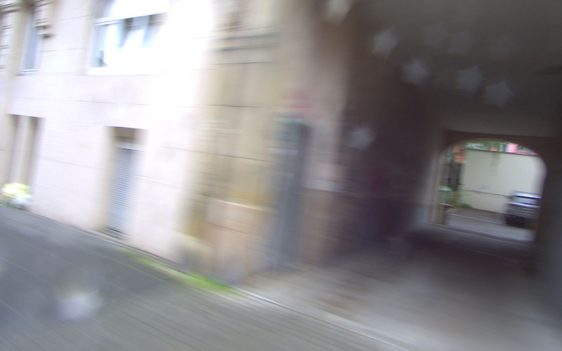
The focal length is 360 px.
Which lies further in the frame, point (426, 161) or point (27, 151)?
point (426, 161)

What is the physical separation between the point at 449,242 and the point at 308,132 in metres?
7.29

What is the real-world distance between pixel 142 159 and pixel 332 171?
304 centimetres

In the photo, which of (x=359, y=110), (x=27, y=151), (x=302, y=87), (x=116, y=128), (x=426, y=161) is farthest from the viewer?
(x=426, y=161)

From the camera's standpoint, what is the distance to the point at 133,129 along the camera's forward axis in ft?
19.5

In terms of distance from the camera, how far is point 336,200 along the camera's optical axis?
6.25 metres

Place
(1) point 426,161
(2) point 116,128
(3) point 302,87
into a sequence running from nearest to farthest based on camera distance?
(3) point 302,87 < (2) point 116,128 < (1) point 426,161

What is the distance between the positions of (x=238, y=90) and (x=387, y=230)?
6.38 metres

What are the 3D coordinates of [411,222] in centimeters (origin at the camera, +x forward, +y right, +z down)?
(1167, 432, 149)

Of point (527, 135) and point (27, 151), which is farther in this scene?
point (527, 135)

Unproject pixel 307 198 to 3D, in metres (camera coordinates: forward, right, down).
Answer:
(5.40, 0.40, 0.34)

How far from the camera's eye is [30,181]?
8.28 meters

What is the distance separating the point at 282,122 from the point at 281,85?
1.49 ft

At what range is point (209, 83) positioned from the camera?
483 centimetres

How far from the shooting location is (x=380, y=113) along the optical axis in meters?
7.77

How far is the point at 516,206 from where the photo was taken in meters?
19.2

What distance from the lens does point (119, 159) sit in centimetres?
654

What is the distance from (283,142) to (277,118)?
12.3 inches

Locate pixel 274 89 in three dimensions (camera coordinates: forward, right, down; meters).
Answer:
(4.46, -0.08, -1.03)

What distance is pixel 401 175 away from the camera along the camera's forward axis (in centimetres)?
989

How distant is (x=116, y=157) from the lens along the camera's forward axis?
658cm

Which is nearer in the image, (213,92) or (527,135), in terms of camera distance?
(213,92)

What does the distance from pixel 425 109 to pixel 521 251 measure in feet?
16.7
